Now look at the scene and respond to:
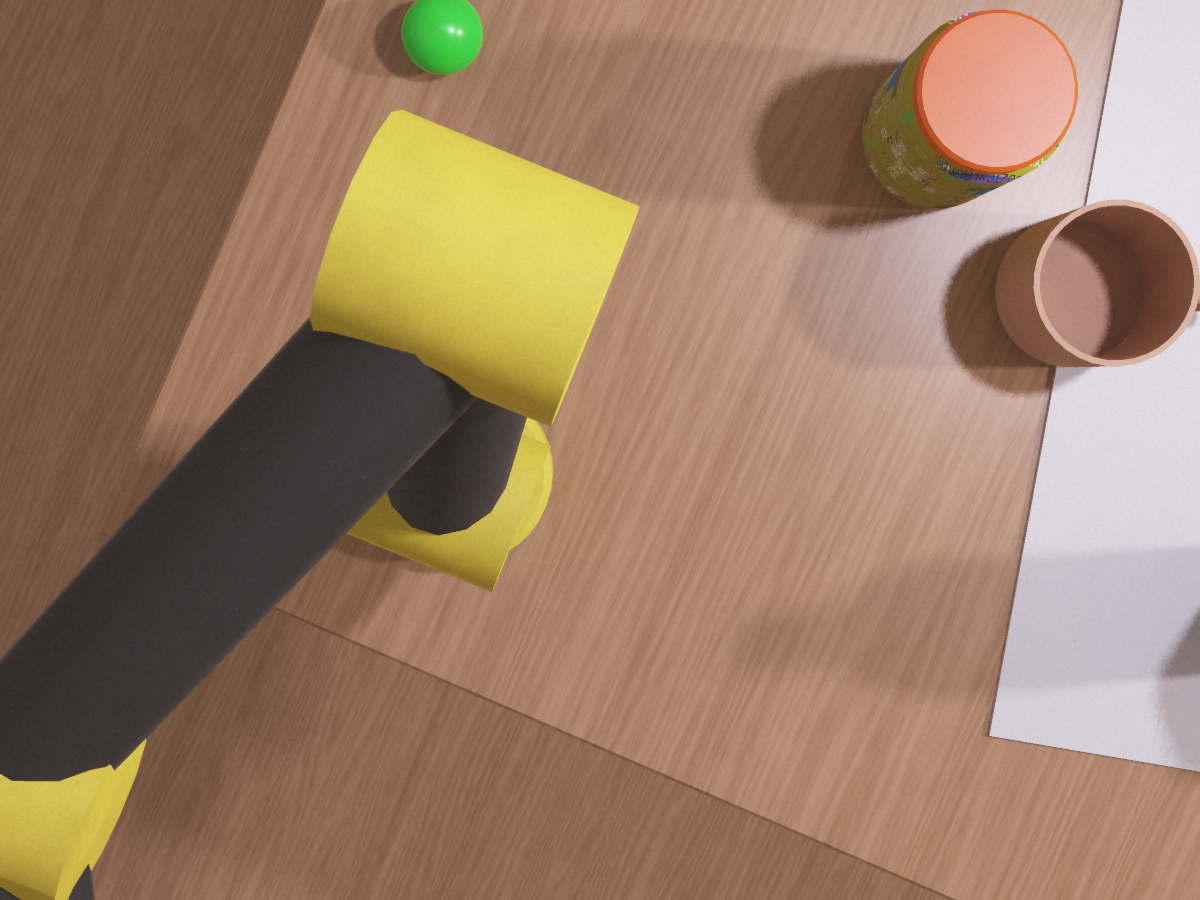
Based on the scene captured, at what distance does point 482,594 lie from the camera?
947 millimetres

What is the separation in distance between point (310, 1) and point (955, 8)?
88.6cm

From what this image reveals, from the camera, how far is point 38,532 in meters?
1.681

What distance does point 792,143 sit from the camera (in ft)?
3.074

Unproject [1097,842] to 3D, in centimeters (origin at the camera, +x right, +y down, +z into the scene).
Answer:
(27.4, 21.6, 95.3)

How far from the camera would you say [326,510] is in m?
0.545

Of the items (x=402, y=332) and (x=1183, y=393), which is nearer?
(x=402, y=332)

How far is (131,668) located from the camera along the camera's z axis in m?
0.570

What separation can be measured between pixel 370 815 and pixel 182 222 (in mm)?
605

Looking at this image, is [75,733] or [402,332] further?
[75,733]

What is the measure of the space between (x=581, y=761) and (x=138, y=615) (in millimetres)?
1165

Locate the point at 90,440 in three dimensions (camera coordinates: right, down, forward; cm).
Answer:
(-49.4, -0.9, 167.8)

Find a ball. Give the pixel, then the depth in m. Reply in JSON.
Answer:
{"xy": [442, 35], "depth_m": 0.892}

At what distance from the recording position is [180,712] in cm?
168.9

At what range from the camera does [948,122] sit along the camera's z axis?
0.790m

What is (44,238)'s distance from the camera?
1.669 meters

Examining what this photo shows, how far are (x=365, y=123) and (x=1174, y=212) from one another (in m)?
0.441

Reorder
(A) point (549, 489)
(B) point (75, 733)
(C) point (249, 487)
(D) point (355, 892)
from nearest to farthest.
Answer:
1. (C) point (249, 487)
2. (B) point (75, 733)
3. (A) point (549, 489)
4. (D) point (355, 892)
